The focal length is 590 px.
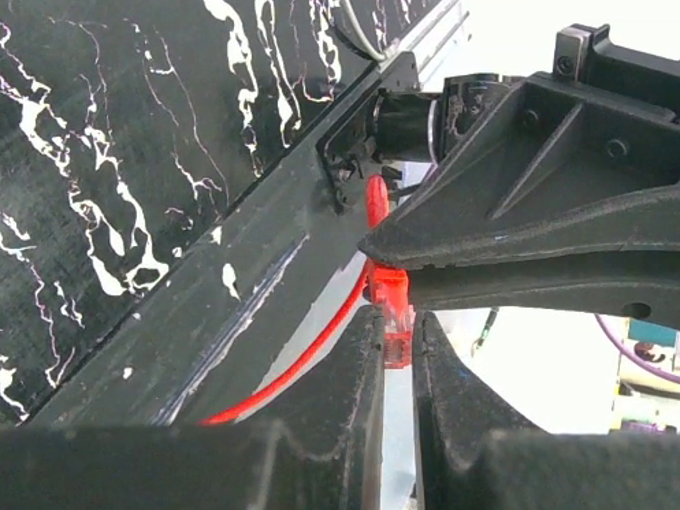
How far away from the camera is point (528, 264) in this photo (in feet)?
0.543

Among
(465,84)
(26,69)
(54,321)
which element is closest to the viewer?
(26,69)

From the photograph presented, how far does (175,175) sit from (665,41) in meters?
0.583

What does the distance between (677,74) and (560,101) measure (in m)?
0.034

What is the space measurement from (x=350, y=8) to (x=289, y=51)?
99 millimetres

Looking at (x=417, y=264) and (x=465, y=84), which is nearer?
(x=417, y=264)

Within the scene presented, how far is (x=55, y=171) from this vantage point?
0.275 meters

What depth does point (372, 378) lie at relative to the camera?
97 millimetres

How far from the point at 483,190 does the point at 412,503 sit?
685 mm

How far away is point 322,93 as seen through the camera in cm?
46.3

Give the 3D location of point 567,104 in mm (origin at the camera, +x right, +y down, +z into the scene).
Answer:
(68, -45, 169)

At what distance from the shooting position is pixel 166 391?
0.353 m

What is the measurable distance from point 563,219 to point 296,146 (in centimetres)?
31.1

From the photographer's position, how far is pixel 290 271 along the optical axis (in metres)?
0.450

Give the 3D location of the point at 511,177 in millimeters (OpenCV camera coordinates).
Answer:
(51, -23, 170)

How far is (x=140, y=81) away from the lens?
1.015ft

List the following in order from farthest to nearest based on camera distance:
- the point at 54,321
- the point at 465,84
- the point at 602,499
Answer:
the point at 465,84 → the point at 54,321 → the point at 602,499

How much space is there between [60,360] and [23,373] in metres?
0.018

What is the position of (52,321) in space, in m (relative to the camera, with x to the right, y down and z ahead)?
(-0.128, 0.030, 0.282)

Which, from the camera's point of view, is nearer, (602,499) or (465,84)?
(602,499)

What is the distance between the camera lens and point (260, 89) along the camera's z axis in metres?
0.395

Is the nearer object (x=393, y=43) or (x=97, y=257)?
(x=97, y=257)

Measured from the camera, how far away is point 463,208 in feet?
0.544
